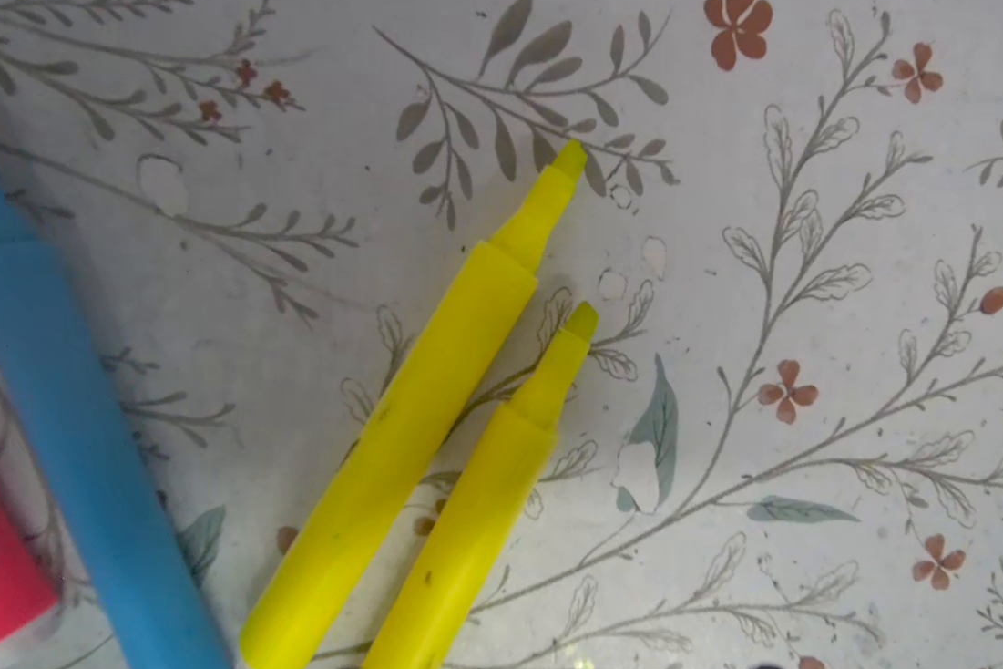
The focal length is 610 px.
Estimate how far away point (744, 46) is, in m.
0.136
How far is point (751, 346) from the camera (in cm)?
14.5
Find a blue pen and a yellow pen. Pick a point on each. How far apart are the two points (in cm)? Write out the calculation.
Blue pen: at (11, 269), depth ≈ 11.1 cm
Yellow pen: at (479, 310), depth ≈ 12.5 cm
Difference in the image plane ≈ 8.3 cm
Depth difference = 12.5 - 11.1 = 1.4 cm
Distance = √(difference in the image plane² + depth difference²) = √(8.3² + 1.4²) = 8.4 cm
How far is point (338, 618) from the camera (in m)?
0.139
